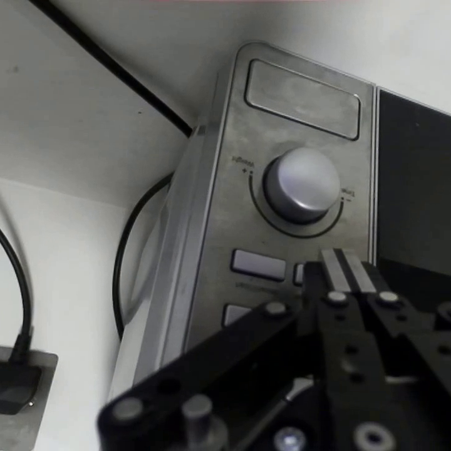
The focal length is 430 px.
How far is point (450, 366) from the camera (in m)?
0.091
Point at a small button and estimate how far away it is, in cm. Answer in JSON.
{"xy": [257, 265], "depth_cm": 16.9}
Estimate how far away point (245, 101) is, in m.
0.193
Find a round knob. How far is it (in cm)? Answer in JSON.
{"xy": [302, 180], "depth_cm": 17.6}
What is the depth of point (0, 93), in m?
0.298
